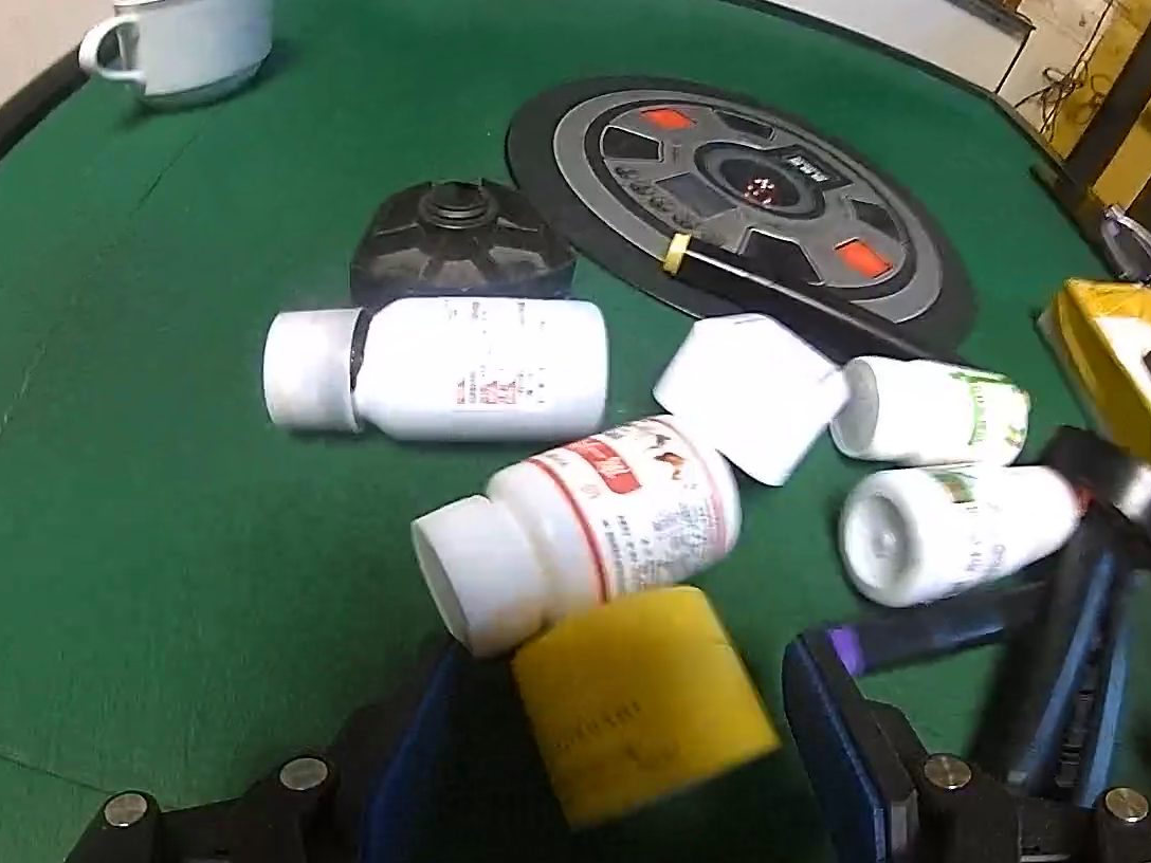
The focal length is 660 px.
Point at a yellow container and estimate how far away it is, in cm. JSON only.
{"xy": [641, 703], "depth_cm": 9.6}
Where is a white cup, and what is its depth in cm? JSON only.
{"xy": [194, 30], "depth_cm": 19.2}
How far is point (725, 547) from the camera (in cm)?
13.7
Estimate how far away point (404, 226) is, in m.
0.17
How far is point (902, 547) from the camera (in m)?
0.15
